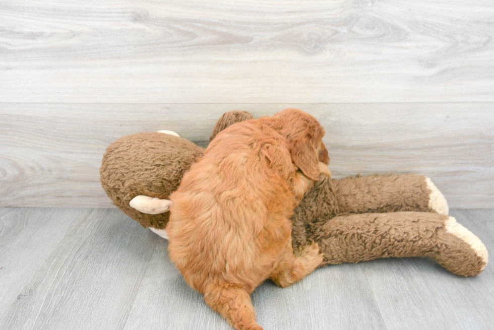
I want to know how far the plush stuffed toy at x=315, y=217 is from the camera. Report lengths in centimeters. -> 59.8 centimeters
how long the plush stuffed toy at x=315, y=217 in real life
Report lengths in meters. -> 0.520 meters
